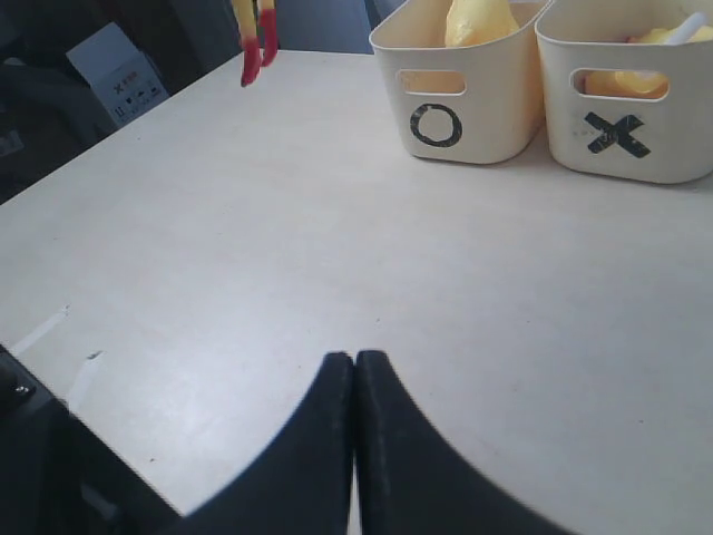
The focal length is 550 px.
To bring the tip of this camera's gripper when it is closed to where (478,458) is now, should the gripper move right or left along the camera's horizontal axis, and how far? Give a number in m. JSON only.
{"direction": "right", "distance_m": 0.083}

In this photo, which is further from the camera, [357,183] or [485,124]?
[357,183]

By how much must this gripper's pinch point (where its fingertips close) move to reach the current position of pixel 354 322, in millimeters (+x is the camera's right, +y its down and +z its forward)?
(1, 37, 368)

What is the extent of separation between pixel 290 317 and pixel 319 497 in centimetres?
45.6

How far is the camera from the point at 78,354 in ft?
1.832

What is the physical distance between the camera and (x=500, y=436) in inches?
14.74

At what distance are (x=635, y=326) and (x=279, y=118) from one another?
607mm

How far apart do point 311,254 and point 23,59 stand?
162.0 cm

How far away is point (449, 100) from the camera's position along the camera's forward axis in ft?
1.863

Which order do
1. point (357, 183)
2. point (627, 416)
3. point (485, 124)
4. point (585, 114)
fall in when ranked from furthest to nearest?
1. point (357, 183)
2. point (485, 124)
3. point (585, 114)
4. point (627, 416)

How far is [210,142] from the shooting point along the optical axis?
33.67 inches

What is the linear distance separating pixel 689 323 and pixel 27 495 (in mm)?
547

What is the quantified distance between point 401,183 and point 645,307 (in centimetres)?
29.5

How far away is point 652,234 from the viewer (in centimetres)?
47.4

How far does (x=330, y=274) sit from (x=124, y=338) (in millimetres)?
219

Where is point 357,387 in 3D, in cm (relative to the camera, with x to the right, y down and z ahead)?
(0.0, 2.5, 9.8)

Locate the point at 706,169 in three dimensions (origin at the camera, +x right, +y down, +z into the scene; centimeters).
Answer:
(31.7, -6.8, 49.9)

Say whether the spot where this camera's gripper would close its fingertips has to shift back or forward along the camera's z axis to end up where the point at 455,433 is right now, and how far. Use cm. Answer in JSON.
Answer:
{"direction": "forward", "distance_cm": 26.5}

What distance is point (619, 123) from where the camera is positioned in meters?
0.492

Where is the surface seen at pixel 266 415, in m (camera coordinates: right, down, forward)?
(-0.070, 0.136, 0.440)

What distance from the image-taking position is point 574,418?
1.217 ft

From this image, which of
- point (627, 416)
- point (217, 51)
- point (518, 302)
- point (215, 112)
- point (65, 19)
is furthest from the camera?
point (217, 51)

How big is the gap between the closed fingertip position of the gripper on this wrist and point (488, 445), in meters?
0.287

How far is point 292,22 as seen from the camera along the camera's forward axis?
1604mm

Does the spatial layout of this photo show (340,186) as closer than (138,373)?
No

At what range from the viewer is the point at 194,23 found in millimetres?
1902
